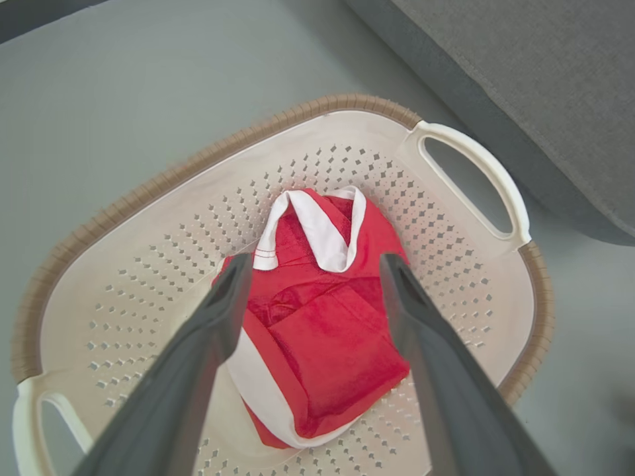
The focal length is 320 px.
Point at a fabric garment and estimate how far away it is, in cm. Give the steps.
Position in the image: (315, 362)
Endpoints: (313, 191), (319, 444)
Span in the image = sqrt((319 - 313)^2 + (444 - 191)^2) = 253 px
True span ≈ 21.8 cm
Distance = focal length * true span / span in the image = 320 * 21.8 / 253 = 27.6 cm
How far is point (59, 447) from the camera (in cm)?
27.2
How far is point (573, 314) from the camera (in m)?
0.390
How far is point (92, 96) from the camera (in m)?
0.352
